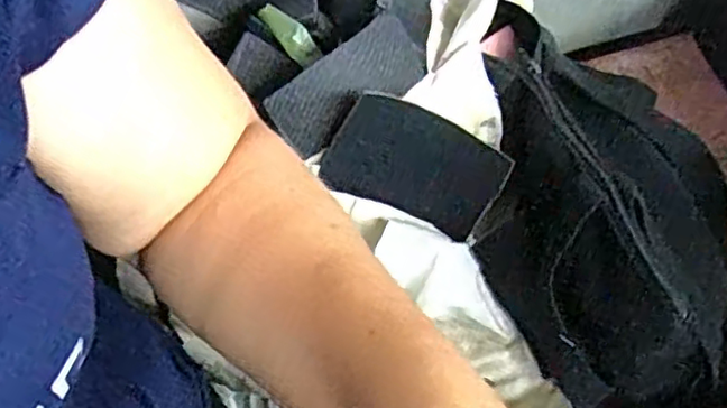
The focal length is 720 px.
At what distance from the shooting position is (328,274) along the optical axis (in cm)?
25.4

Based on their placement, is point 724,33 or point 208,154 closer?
point 208,154

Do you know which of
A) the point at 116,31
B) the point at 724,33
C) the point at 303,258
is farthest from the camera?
the point at 724,33

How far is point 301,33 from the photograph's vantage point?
18.53 inches

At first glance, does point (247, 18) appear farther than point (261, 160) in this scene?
Yes

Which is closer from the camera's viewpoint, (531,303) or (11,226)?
(11,226)

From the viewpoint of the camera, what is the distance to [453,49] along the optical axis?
0.492m

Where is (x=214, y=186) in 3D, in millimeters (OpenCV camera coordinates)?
(-61, -7, 296)

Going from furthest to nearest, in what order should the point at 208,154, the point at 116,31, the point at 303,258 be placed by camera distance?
the point at 208,154
the point at 303,258
the point at 116,31

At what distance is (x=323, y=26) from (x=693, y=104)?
1.179ft

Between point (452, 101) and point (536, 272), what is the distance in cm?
12.7

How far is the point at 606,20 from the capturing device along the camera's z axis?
2.335ft

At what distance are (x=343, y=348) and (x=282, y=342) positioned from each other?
0.032m

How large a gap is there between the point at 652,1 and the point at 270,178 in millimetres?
554

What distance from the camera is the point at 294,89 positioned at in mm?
440

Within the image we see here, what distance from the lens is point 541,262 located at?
1.512ft

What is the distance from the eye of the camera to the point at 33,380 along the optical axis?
8.60 inches

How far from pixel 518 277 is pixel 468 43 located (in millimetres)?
164

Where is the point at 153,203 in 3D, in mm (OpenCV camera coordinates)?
(-80, 0, 276)

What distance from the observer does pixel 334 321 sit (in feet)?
0.802

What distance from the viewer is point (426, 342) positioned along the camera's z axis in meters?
0.222

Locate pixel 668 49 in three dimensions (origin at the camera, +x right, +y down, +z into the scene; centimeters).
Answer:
(28.8, -14.6, 68.2)

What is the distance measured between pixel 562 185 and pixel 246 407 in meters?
0.257
